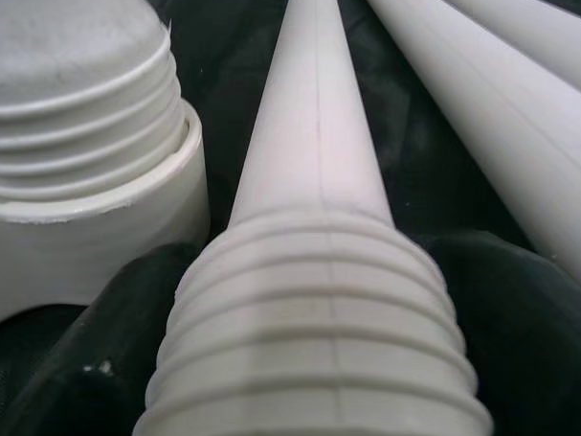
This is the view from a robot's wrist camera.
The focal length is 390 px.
The distance between the lens and point 346,189 is 7 centimetres.
The depth of point 115,205 is 7 centimetres.
Judging by eye, point 8,209 is 7 centimetres from the camera.
In the real scene, point 489,294 and point 115,205 are separated by 7 centimetres, point to point.
From the viewpoint of this photo, point 55,156 is 6 centimetres away.
From where the picture was taken, point 114,80 is about 6 centimetres away.
